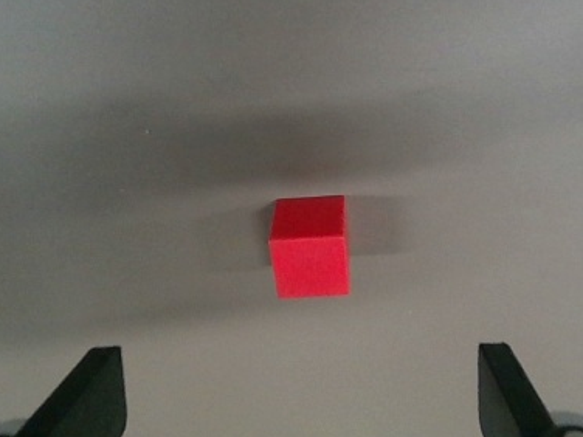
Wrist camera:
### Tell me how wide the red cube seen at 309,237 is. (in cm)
Roughly 3.5 cm.

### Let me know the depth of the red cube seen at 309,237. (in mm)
Roughly 275 mm.

